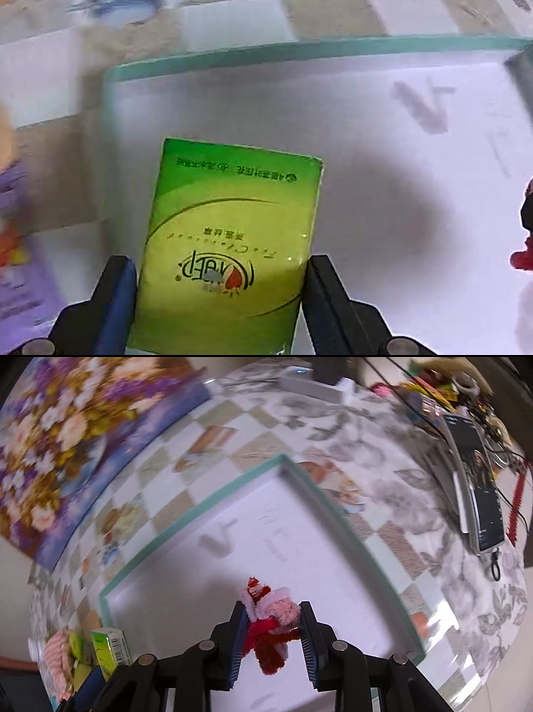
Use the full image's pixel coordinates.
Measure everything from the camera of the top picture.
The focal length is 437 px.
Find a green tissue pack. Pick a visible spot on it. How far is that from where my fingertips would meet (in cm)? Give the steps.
Where the fingertips would meet: pixel (213, 267), depth ~ 13.1 cm
Green tissue pack: pixel (228, 252), depth ~ 11.5 cm
Forward = object depth - fingertip depth = 11.5 - 13.1 = -1.6 cm
Right of the fingertips ~ 0.4 cm
Down from the fingertips ~ -0.8 cm
Distance = sqrt(forward**2 + right**2 + down**2) = sqrt((-1.6)**2 + 0.4**2 + (-0.8)**2) = 1.8 cm
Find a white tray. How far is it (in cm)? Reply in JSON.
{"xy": [359, 45], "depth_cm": 23.2}
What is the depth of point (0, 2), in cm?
25.9
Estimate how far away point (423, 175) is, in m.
0.230
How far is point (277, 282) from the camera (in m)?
0.112
